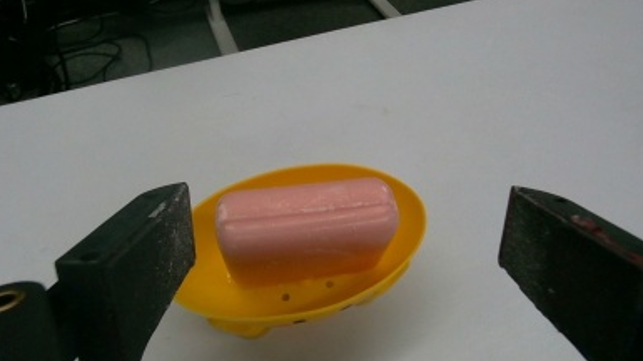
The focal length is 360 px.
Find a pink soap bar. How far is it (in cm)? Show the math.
Pixel: (304, 231)
Edges: (219, 240), (397, 222)
Apparent size = √((397 − 219)² + (240 − 222)²) = 179 px
Real size ≈ 7.5 cm
Depth = focal length × real size ÷ apparent size = 360 × 7.5 ÷ 179 = 15.1 cm
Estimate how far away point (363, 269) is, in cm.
18.0
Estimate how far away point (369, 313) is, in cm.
20.4
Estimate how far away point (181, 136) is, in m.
0.280
